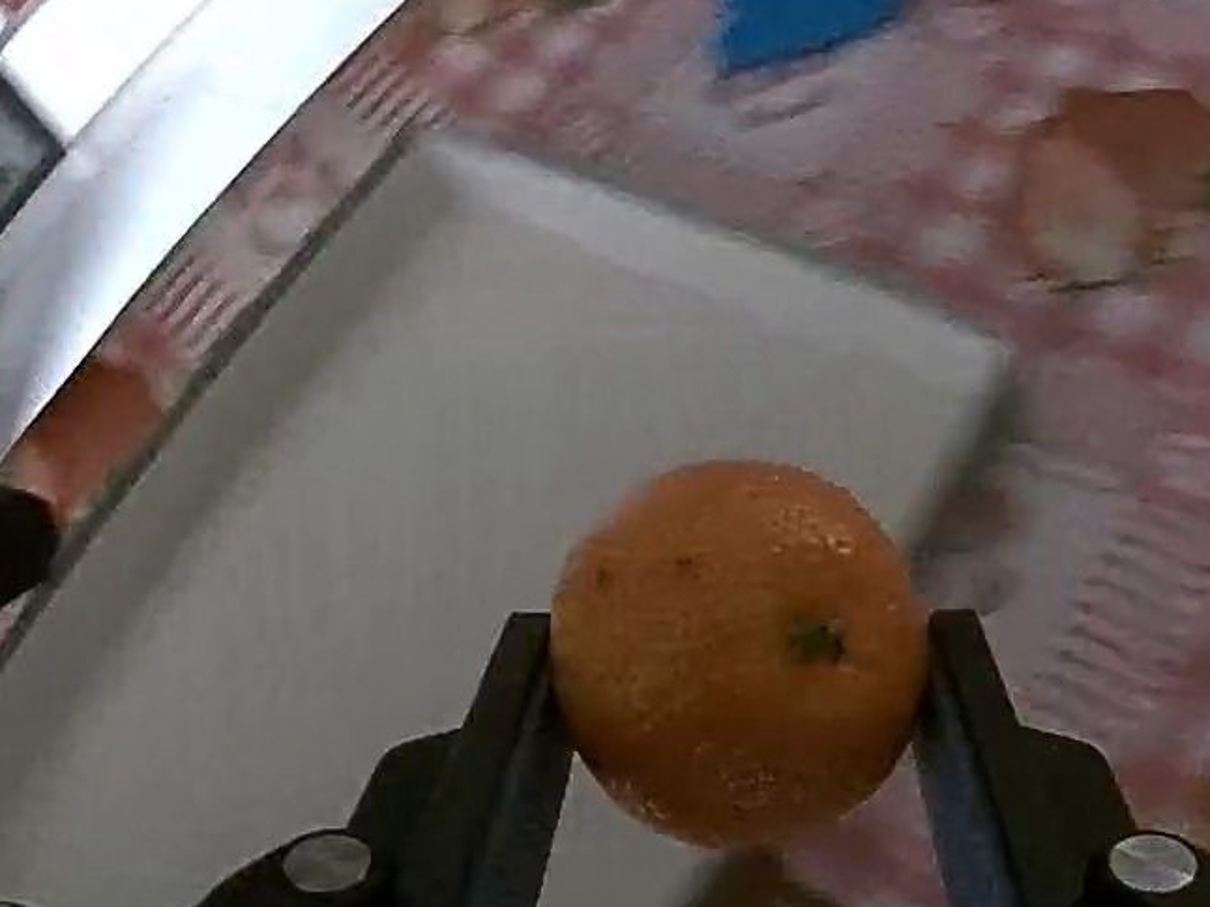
How wide must the gripper open to fit around the orange fruit at (735, 624) (cm)? Just the number.
4
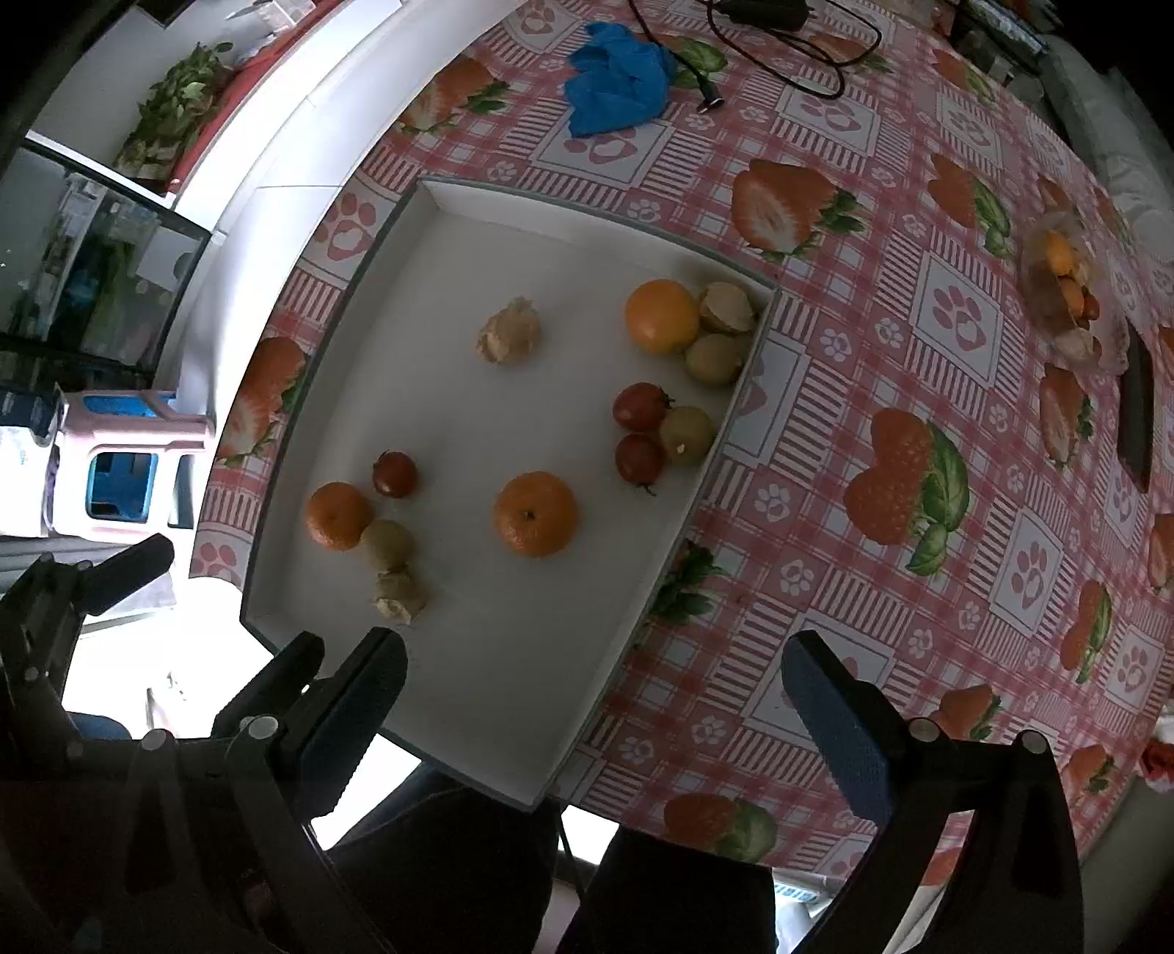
How wide must the gripper open to fit around the tomato at (642, 405) (cm)? Just the number.
2
